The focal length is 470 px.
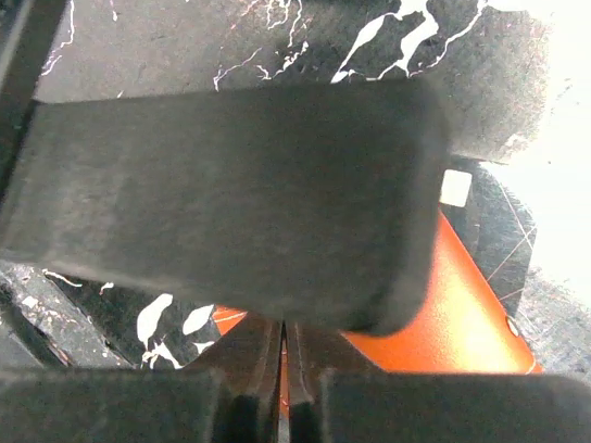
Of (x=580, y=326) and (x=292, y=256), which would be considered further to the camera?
(x=580, y=326)

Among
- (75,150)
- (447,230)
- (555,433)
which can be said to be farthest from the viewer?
(447,230)

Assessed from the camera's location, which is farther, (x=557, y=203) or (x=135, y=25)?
(x=135, y=25)

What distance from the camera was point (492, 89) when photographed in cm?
15.0

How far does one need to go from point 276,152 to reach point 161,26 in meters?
0.16

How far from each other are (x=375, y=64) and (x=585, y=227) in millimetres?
84

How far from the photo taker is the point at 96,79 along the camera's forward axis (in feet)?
0.61

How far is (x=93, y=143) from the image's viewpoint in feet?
0.18

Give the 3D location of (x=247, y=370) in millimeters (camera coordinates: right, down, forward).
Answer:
(-8, 25, 78)

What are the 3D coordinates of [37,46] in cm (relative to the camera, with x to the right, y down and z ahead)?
(-3.3, -2.3, 6.0)

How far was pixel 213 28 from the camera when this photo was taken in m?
0.17

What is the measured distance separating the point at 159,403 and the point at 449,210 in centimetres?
13.8

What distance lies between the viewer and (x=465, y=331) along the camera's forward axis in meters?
0.14

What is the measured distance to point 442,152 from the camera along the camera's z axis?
1.54 inches

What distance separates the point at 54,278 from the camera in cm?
19.5

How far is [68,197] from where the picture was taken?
0.05 m

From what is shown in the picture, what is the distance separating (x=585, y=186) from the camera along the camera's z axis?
0.14 m

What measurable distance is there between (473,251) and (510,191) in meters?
0.02

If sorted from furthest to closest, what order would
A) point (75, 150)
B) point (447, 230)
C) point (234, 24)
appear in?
point (234, 24) → point (447, 230) → point (75, 150)

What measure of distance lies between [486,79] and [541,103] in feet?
0.06

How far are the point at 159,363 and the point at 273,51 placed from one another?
12.6 centimetres

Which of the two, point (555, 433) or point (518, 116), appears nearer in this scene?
point (555, 433)

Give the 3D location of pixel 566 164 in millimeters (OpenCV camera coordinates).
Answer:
(84, -18, 146)
